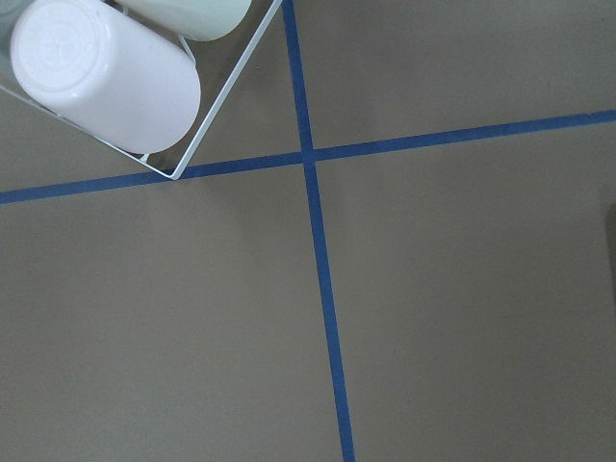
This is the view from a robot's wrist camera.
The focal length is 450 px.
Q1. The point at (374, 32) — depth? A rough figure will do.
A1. 37 centimeters, roughly.

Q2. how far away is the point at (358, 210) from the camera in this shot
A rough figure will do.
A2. It's roughly 37 centimeters from the lens.

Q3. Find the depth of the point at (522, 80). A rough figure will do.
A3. About 37 centimeters from the camera.

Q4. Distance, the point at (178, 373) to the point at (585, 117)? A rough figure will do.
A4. I'd say 40 centimeters.

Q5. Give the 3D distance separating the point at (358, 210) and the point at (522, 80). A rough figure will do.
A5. It comes to 17 centimeters.

